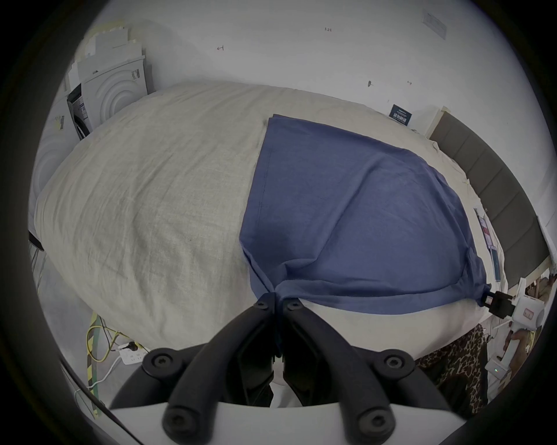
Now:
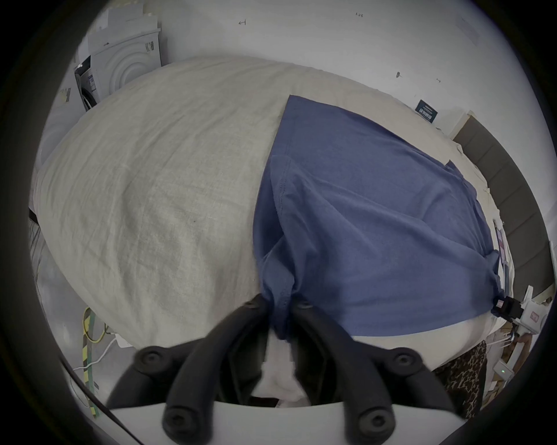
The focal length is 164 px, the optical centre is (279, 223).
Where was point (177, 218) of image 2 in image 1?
[178, 238]
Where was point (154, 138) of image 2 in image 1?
[151, 175]
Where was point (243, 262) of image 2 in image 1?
[225, 266]
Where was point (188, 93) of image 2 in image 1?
[175, 129]
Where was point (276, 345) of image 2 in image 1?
hidden
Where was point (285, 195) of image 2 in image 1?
[254, 216]
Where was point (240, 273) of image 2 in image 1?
[223, 273]
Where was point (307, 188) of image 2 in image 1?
[271, 209]
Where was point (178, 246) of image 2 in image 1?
[179, 258]
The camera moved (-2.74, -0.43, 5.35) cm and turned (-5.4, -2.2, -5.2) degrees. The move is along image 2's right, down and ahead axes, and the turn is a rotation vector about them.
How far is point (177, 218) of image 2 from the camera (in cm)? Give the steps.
Same point in image 1: (178, 238)
Lens distortion: too large to triangulate
Estimated depth: about 12.5 cm
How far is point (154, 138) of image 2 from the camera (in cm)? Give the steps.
Same point in image 1: (151, 175)
Lens distortion: too large to triangulate
Estimated depth: about 16.8 cm
